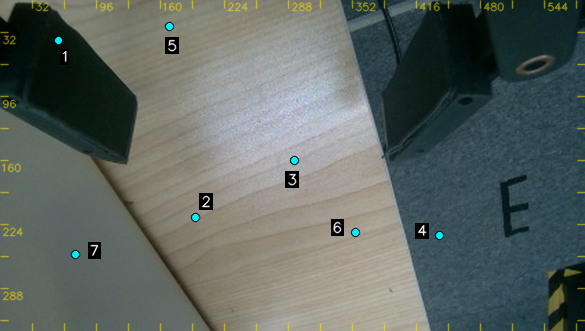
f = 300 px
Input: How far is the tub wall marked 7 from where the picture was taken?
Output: 102 millimetres
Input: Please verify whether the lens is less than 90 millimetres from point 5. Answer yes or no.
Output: No
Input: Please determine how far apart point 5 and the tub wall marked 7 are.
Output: 89 millimetres
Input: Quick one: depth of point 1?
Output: 68 millimetres
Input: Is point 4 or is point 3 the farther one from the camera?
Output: Point 4
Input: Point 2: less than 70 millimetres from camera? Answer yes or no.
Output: No
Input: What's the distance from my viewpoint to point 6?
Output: 153 millimetres
